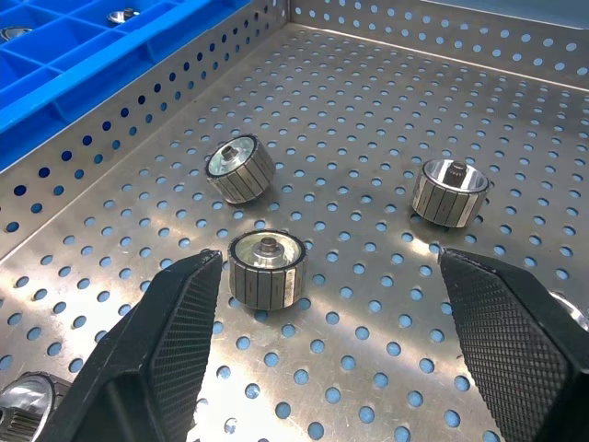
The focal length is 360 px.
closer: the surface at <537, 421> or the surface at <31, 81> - the surface at <537, 421>
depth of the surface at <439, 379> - 172mm
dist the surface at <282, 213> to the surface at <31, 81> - 201mm
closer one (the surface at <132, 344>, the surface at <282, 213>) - the surface at <132, 344>
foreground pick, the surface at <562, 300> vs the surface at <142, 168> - the surface at <562, 300>
